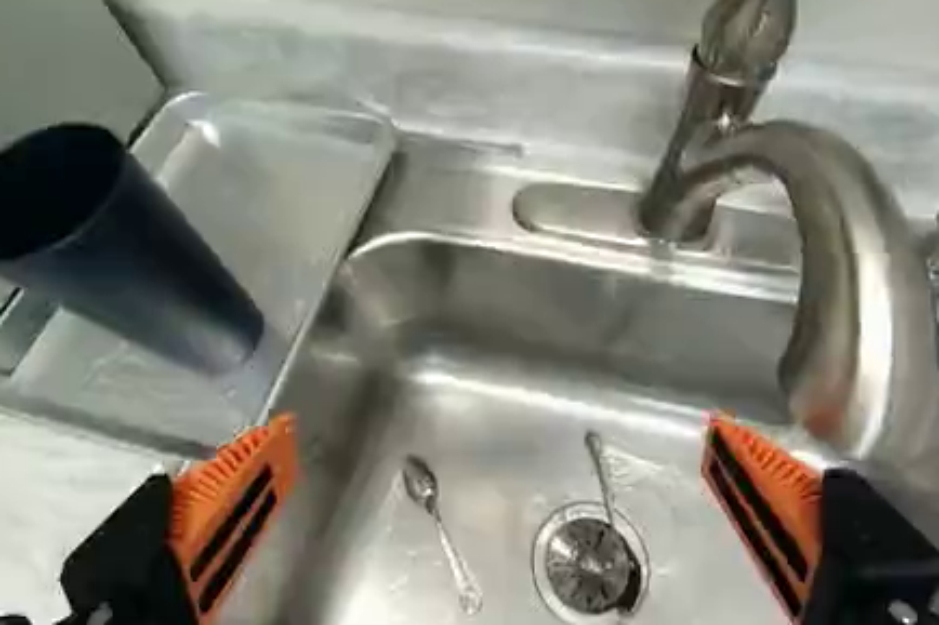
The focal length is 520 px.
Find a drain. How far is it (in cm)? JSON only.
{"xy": [589, 563], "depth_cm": 50.8}
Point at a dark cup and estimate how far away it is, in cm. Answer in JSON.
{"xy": [59, 213], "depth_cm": 29.7}
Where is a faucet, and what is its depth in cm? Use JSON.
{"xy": [862, 357], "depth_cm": 17.5}
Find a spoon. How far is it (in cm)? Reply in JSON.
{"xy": [420, 481], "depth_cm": 54.1}
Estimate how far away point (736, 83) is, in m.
0.29
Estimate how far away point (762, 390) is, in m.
0.51
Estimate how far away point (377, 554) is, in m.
0.51
